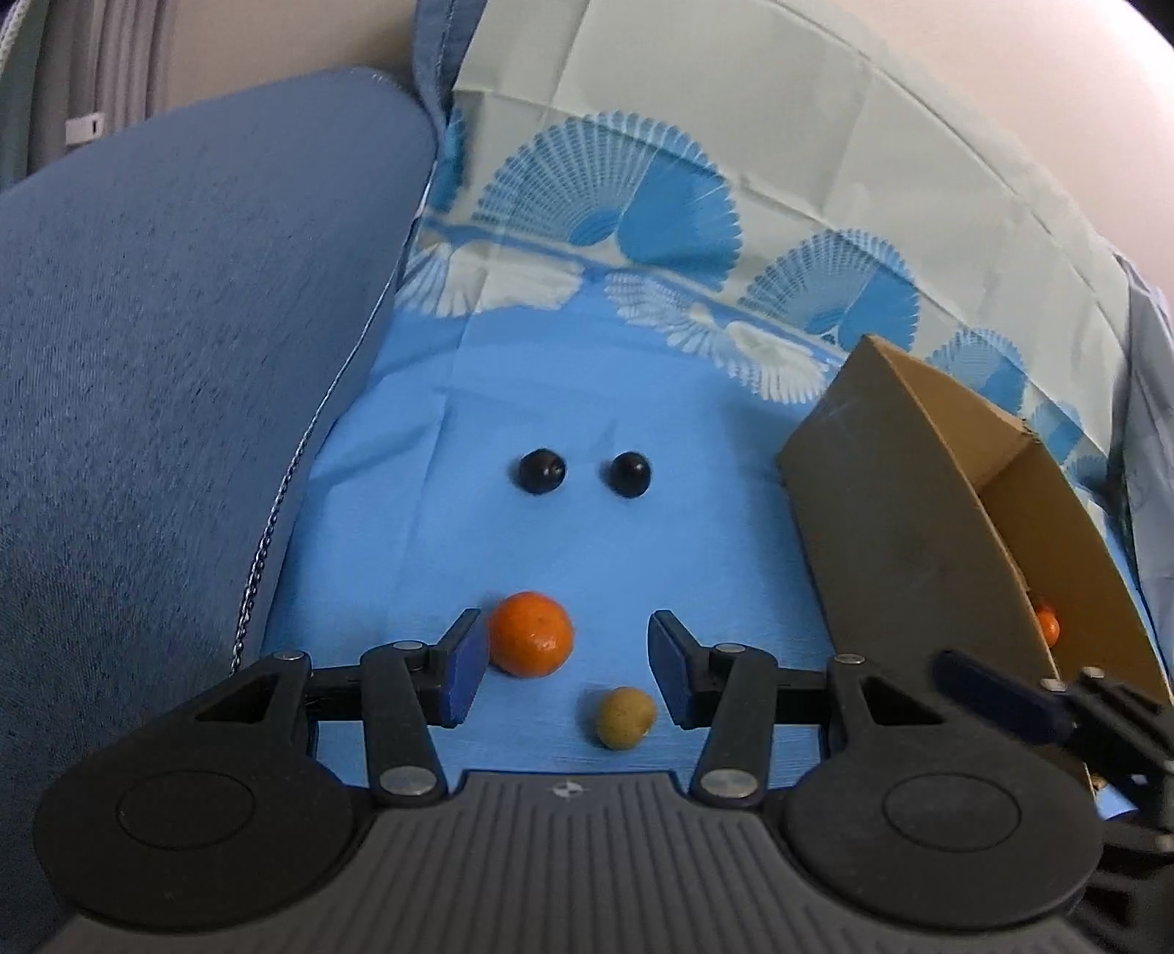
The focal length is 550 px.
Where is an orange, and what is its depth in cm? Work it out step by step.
Location: (532, 634)
Endpoints: (530, 591), (530, 677)
Size in the image = 677 - 591 = 86 px
Actual size ≈ 3.8 cm
Distance from the camera = focal length × actual size / size in the image = 550 × 3.8 / 86 = 24.3 cm
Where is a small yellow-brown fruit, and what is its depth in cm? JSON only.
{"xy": [625, 717], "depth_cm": 22.1}
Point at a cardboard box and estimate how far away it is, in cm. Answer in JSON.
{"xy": [935, 511], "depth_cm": 26.1}
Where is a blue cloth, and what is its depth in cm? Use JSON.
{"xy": [197, 273], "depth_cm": 13.4}
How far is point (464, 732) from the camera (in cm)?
21.1
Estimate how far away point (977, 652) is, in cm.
21.1
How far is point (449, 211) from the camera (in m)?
0.465
